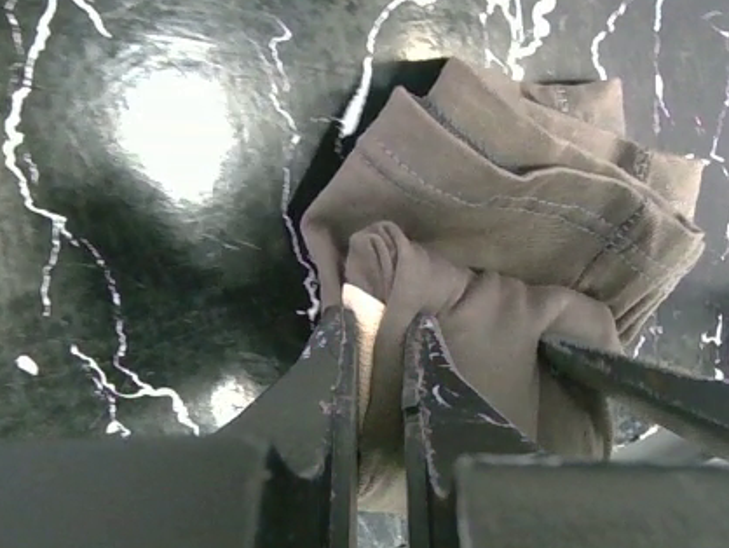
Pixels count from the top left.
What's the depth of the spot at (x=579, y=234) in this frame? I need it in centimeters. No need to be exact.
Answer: around 17 cm
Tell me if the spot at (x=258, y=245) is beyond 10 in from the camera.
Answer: no
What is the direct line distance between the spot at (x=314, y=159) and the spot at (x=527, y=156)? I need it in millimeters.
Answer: around 50 mm
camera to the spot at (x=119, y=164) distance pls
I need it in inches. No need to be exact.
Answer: around 6 in
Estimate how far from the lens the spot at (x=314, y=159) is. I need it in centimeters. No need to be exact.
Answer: around 16 cm
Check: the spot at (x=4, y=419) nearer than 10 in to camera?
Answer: yes
